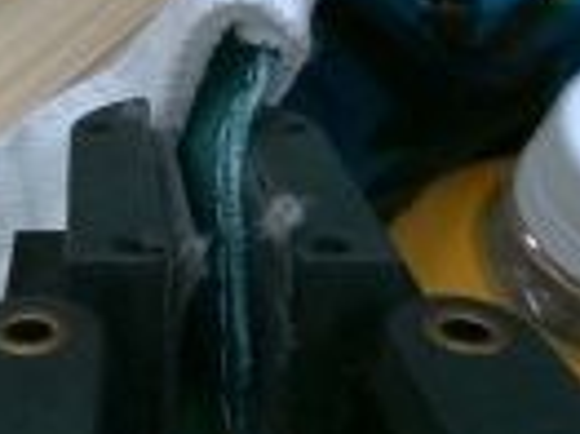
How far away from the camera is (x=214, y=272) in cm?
9.6

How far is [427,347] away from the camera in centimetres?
7.3

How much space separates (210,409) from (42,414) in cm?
3.6

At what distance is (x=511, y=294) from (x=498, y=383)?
8.2cm

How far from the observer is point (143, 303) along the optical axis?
78 millimetres

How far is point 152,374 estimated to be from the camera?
0.080 metres

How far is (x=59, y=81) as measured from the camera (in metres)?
0.344

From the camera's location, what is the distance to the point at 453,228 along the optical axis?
16.0 centimetres

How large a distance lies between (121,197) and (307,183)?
1.7 cm

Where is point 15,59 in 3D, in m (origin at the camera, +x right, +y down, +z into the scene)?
(-0.103, -0.059, 0.348)

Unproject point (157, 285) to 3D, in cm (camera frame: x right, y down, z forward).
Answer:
(-1.1, 0.5, 7.8)

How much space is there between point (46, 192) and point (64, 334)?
87 millimetres

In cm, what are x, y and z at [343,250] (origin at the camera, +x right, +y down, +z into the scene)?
(0.4, 0.3, 8.3)

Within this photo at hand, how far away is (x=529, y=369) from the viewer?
0.233ft

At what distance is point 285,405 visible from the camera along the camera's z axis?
83 mm

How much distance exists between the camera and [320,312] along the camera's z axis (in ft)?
0.263
